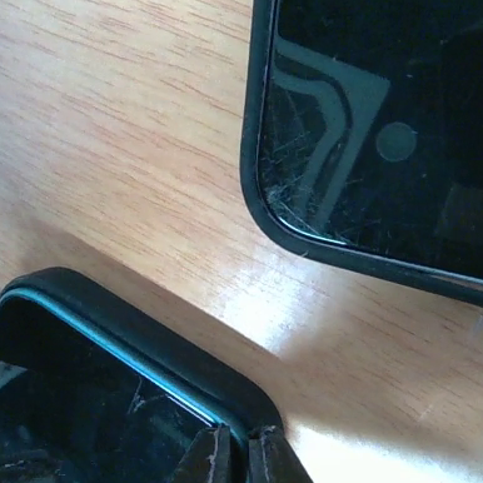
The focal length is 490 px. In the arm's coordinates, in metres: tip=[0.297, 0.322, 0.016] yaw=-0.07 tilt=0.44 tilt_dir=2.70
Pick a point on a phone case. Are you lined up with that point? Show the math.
Phone case: pixel (140, 324)
Spot straight below the gripper: (239, 451)
Offset right in the image ≈ -0.027 m
Offset up in the image ≈ 0.018 m
Image right, in the arm's axes = (cos(yaw), sin(yaw)) = (cos(-0.07), sin(-0.07)) = (0.998, -0.070)
Image up, in the arm's axes = (-sin(yaw), cos(yaw)) = (0.070, 0.998)
Move = offset right · image right + offset up · image up = -0.027 · (0.998, -0.070) + 0.018 · (0.070, 0.998) = (-0.026, 0.020) m
New position = tip + move = (0.297, 0.322) + (-0.026, 0.020) = (0.271, 0.342) m
Distance to move = √((-0.026)² + 0.020²) = 0.033 m
Lined up (within 0.02 m)? 0.033 ≥ 0.02, so no
